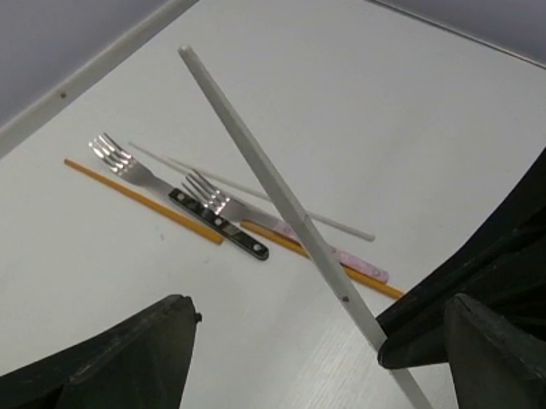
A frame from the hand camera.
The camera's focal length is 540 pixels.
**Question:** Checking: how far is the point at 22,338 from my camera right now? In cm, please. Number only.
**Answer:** 45.3

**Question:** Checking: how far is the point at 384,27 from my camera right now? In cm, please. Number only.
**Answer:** 71.1

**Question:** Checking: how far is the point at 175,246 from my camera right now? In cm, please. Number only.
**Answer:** 50.6

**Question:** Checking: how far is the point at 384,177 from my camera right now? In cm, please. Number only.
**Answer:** 55.4

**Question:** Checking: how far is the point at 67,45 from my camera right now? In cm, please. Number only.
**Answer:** 64.5

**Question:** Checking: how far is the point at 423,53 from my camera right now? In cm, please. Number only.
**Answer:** 67.8

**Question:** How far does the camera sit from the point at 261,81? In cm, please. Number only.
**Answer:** 64.4

